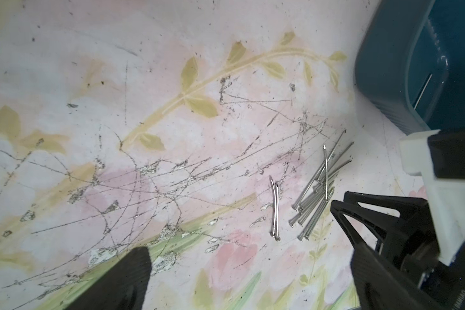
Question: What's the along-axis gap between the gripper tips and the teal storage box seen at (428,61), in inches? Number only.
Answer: 11.5

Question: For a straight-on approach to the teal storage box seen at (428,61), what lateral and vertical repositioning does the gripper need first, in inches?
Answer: 11.1 to the right / 1.4 up

